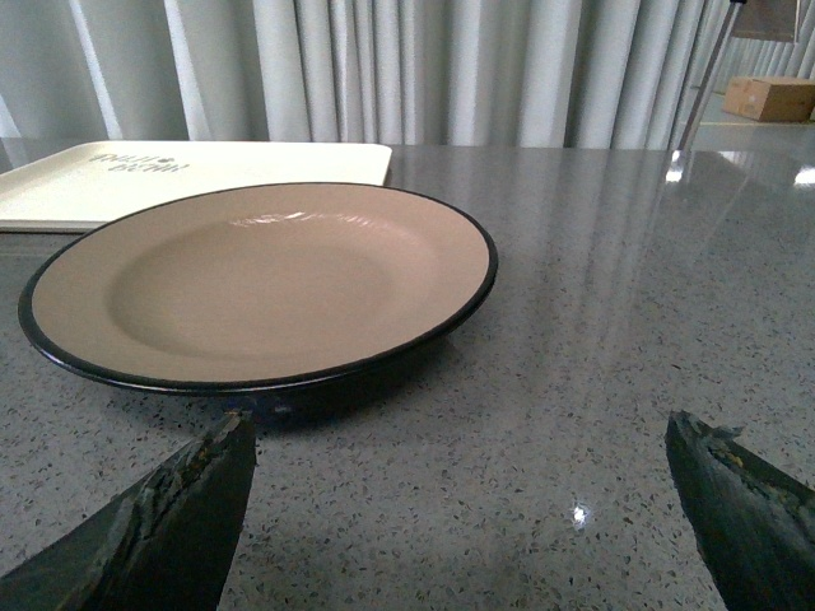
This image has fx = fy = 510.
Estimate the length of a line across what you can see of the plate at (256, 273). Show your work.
Physical size ≈ 19.7 cm
Edge pixels: (19, 313), (492, 287)
Apparent size = √((492 − 19)² + (313 − 287)²) = 474 px
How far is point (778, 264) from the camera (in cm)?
37.0
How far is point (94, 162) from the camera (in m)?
0.581
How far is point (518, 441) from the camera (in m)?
0.212
